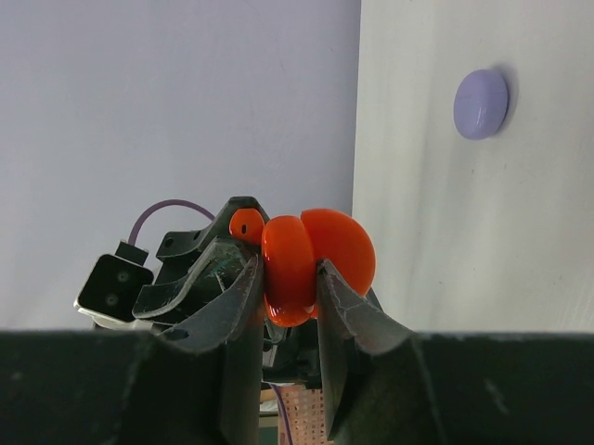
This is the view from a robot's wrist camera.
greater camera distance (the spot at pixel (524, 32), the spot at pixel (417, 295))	spot at pixel (417, 295)
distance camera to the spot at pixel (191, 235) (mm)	237
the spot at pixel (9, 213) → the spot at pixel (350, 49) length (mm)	794
